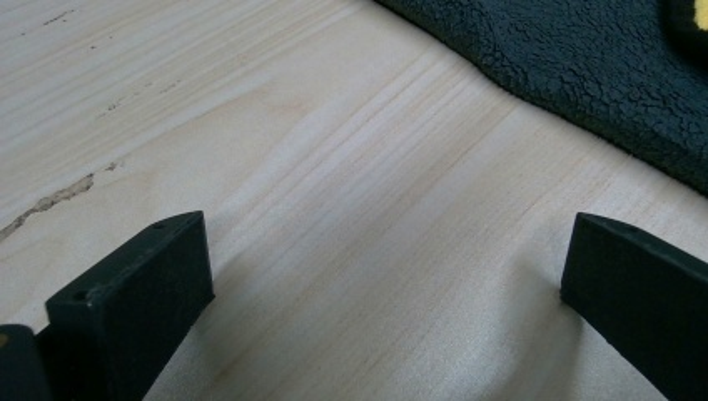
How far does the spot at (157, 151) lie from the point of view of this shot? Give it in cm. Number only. 11.5
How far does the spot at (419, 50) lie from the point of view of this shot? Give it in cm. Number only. 13.6
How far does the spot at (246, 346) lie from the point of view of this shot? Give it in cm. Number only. 8.8
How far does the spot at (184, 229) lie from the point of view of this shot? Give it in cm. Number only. 7.4
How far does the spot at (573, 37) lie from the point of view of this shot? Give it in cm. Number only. 12.8
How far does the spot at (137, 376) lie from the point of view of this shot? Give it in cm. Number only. 6.0
